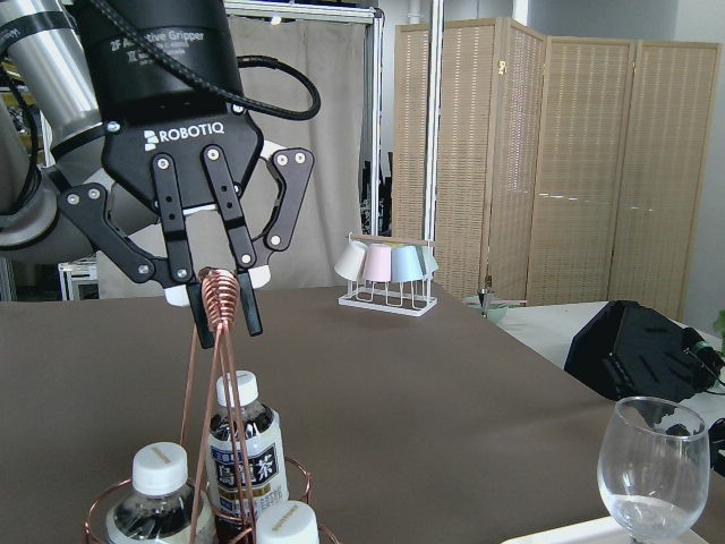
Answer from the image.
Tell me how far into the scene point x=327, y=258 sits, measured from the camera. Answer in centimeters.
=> 210.7 centimeters from the camera.
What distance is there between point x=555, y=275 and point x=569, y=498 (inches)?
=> Around 75.3 inches.
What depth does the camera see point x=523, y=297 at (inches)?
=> 94.8 inches.
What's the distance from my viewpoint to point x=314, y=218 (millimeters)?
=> 2061 millimeters from the camera.
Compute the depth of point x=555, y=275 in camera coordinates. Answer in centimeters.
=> About 239.8 centimeters.
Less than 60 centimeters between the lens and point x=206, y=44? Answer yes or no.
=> yes
